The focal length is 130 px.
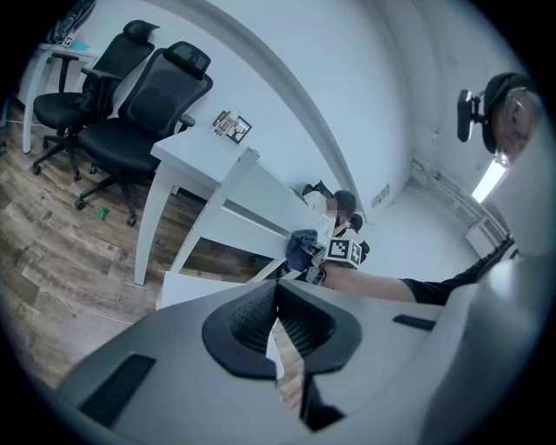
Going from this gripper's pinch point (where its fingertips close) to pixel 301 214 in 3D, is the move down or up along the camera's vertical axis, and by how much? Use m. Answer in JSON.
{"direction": "up", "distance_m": 0.070}

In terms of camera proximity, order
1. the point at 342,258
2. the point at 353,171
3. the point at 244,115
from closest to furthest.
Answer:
the point at 342,258 → the point at 244,115 → the point at 353,171

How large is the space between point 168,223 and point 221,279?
1.999ft

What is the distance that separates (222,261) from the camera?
3.418ft

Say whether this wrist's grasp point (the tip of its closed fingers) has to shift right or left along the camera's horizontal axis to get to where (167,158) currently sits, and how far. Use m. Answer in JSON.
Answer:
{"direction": "left", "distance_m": 0.224}

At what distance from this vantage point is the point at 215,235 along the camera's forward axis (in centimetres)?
31.7

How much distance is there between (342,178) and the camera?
1792 mm

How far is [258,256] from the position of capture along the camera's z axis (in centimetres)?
134.3

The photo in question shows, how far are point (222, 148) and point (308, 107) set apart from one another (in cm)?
103.1

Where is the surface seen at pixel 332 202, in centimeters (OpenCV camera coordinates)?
(54.4, -17.3, 121.6)

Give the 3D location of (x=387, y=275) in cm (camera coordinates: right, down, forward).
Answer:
(237.5, 118.2, 218.1)

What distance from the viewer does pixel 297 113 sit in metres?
1.04

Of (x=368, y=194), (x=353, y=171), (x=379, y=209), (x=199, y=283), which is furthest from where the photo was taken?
(x=379, y=209)

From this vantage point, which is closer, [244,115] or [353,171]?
[244,115]

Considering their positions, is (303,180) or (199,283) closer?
(199,283)

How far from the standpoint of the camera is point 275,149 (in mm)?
1221

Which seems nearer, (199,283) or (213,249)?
(199,283)

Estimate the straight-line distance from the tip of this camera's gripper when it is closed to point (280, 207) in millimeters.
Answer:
243

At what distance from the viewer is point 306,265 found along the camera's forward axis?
40.5 cm

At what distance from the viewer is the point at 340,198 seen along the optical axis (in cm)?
114.0

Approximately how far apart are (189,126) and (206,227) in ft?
1.97

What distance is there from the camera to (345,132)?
1.15 meters

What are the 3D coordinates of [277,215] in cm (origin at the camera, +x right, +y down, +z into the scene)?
(0.3, -1.0, 35.2)

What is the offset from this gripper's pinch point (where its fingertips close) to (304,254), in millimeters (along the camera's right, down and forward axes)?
(84, 60, 308)

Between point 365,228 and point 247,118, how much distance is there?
3312 mm

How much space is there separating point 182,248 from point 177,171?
0.20 m

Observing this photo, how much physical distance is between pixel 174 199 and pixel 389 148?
288.7 centimetres
